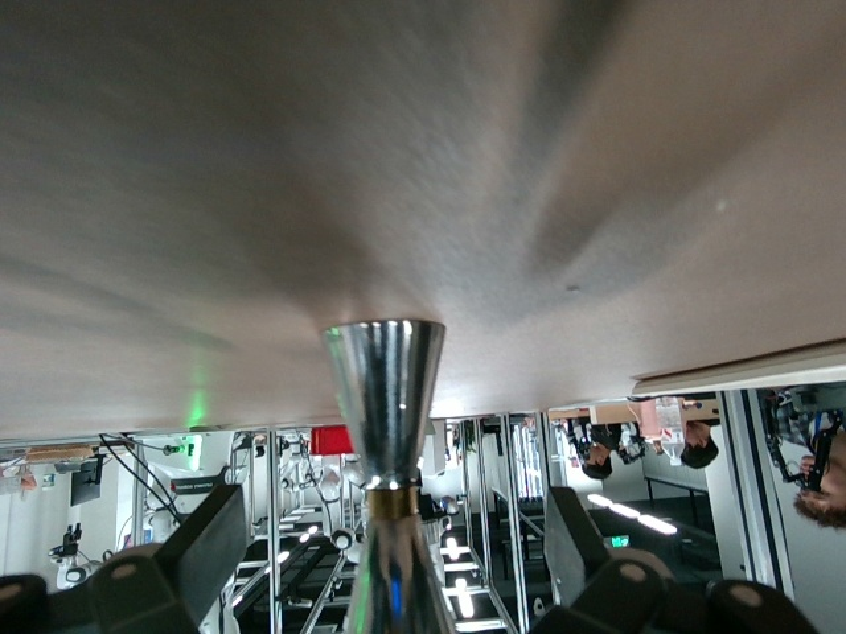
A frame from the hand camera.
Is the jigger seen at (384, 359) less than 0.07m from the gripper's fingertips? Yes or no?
Yes.
